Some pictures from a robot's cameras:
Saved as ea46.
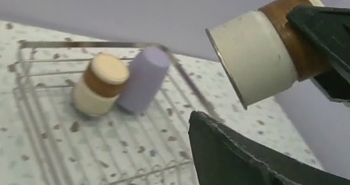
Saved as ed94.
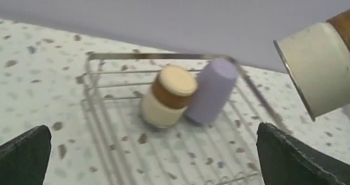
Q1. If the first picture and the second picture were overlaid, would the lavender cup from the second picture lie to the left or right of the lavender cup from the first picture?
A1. right

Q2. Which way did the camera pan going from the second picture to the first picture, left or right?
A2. right

